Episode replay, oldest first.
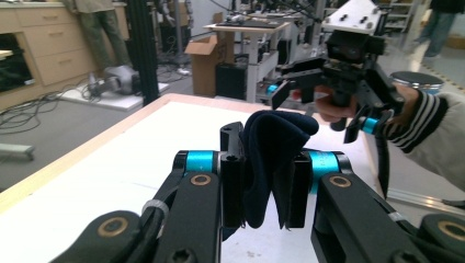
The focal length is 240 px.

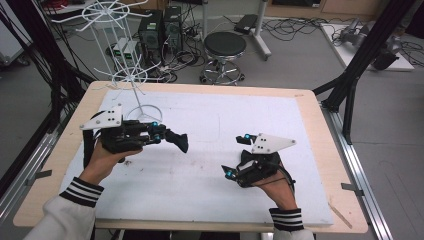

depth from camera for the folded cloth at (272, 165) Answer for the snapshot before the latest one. approx. 9.3 cm
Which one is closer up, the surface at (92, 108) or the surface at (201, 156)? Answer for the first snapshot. the surface at (201, 156)
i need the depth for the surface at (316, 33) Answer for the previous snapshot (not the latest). approx. 201.1 cm
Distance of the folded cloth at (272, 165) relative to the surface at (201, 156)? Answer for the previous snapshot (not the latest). approx. 2.8 cm
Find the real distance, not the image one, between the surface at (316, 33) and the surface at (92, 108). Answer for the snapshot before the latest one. approx. 208.4 cm
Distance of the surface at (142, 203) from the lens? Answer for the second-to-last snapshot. approx. 34.6 cm
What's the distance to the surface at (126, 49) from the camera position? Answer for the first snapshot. approx. 258.2 cm
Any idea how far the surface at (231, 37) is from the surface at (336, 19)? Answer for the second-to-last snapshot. approx. 241.5 cm
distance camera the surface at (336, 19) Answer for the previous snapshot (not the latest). approx. 25.9 cm
